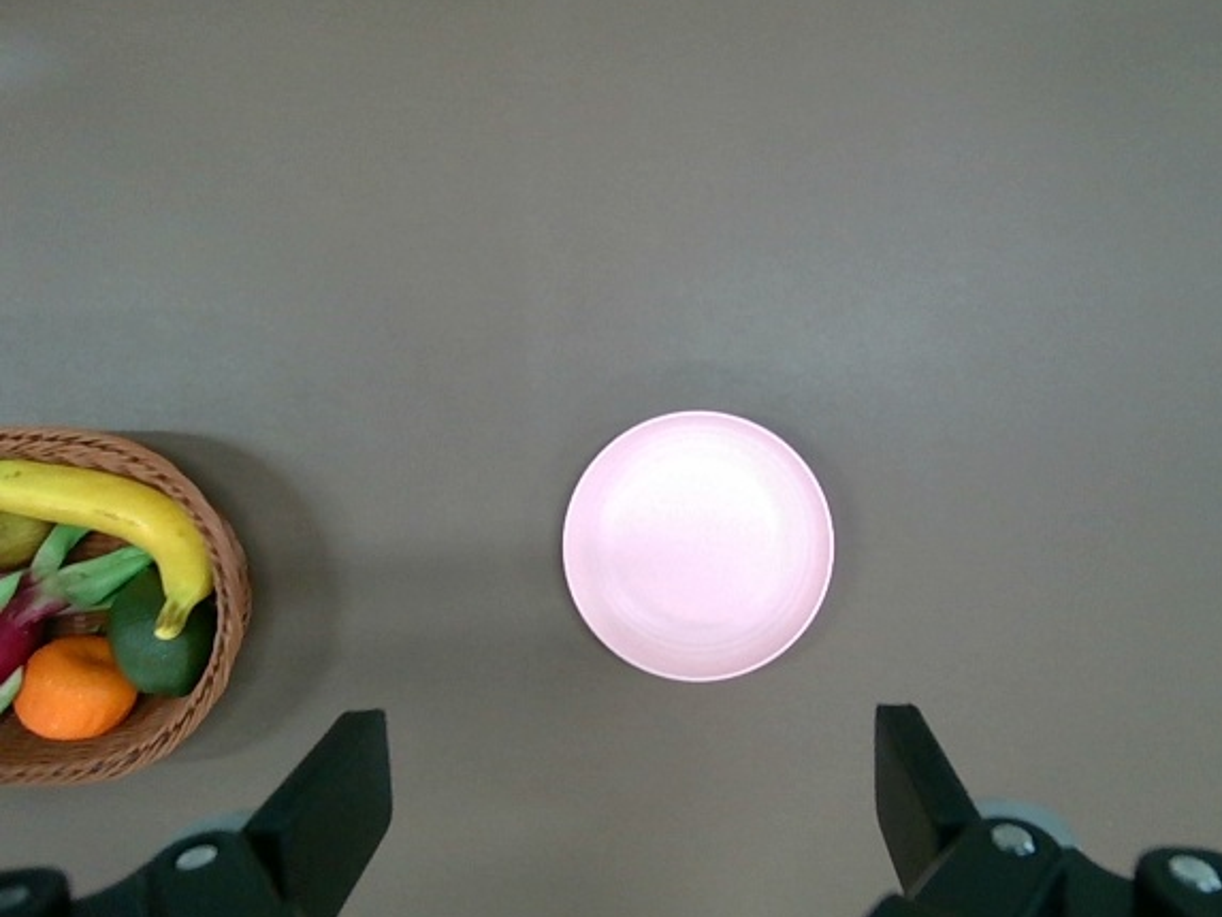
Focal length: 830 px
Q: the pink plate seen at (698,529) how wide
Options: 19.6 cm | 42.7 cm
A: 19.6 cm
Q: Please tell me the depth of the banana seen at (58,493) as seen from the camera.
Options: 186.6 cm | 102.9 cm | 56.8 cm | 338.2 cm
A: 56.8 cm
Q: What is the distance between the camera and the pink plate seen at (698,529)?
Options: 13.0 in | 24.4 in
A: 24.4 in
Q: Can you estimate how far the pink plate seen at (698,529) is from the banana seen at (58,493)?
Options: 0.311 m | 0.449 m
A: 0.449 m
